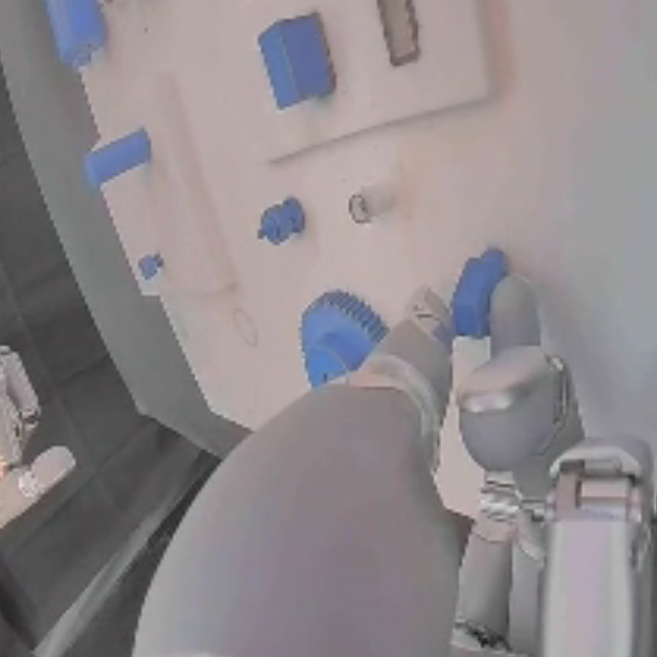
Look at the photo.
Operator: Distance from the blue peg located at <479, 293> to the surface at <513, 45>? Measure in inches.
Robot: 2.3 inches
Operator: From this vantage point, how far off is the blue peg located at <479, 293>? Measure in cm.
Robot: 12.0 centimetres
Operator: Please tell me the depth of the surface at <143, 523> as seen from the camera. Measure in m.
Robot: 1.256 metres
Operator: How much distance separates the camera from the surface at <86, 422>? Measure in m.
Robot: 1.172 metres
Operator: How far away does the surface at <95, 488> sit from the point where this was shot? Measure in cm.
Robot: 120.7 centimetres
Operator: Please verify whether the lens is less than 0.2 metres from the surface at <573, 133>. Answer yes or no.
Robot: yes
